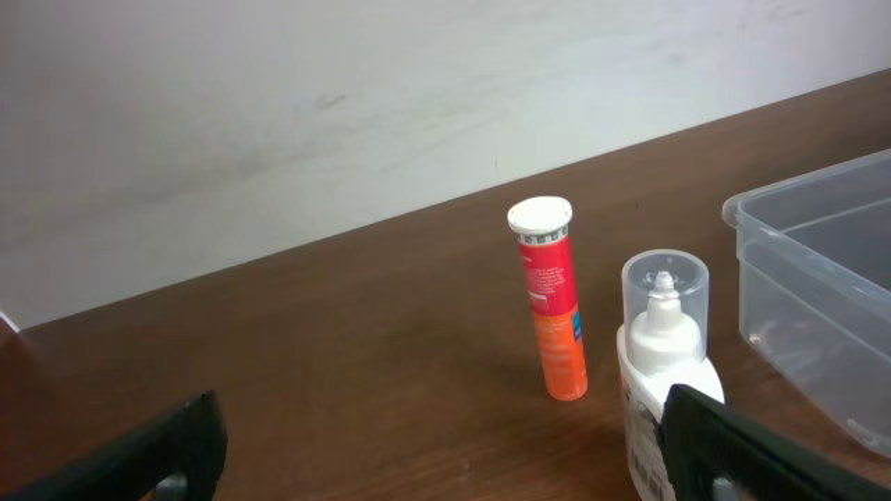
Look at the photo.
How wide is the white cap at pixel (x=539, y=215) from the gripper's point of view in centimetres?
3.4

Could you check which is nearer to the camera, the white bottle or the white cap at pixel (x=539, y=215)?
white bottle

